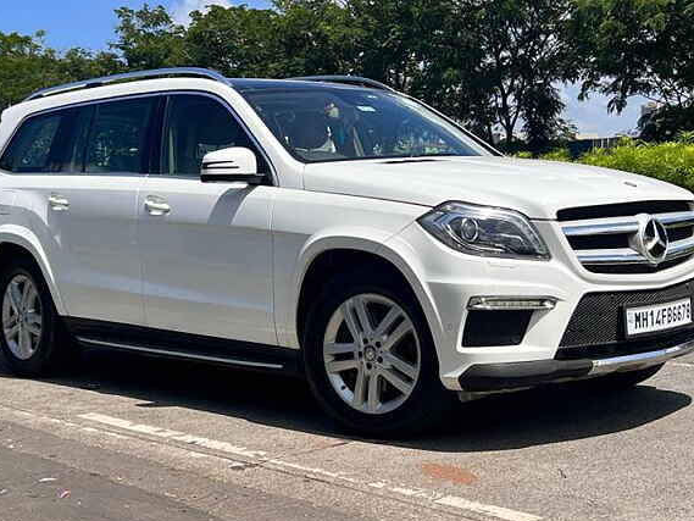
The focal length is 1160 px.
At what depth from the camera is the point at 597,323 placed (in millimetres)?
5178

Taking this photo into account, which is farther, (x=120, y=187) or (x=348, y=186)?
(x=120, y=187)

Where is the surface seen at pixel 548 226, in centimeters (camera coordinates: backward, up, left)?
(-511, 15, -89)

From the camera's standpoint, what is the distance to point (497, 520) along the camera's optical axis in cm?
426

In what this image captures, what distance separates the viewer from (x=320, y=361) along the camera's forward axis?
18.7 ft

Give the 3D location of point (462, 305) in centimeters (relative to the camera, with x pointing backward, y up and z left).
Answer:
(-504, -20, -50)

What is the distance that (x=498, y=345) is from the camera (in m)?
5.08

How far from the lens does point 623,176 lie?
594cm

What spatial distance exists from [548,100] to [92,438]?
43045mm

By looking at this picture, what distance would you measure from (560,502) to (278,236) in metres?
2.08

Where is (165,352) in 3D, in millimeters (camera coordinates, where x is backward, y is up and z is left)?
(-6633, -524, 1042)

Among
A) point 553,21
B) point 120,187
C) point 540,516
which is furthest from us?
point 553,21

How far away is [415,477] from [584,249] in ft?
4.18

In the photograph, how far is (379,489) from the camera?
472 cm

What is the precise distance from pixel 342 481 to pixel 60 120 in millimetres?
3922

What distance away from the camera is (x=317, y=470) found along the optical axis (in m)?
5.07

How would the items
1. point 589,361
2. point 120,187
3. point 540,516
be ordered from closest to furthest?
point 540,516, point 589,361, point 120,187

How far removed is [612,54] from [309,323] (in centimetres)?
3067

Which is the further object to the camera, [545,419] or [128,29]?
[128,29]

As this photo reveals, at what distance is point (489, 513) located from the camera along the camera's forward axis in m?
4.34

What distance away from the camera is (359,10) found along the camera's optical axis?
47.7 meters

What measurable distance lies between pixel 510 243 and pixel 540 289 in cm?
25

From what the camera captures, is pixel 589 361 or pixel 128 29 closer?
pixel 589 361
